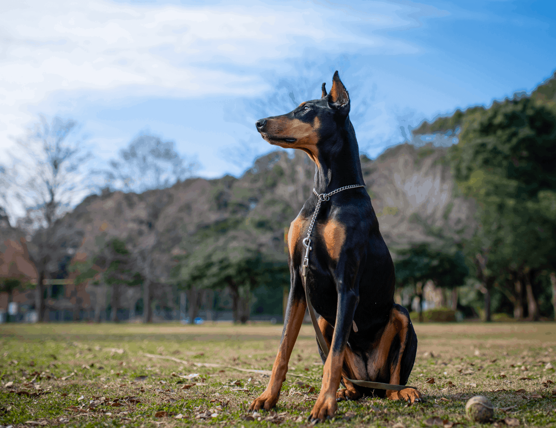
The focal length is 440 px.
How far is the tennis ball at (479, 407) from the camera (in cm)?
270.7
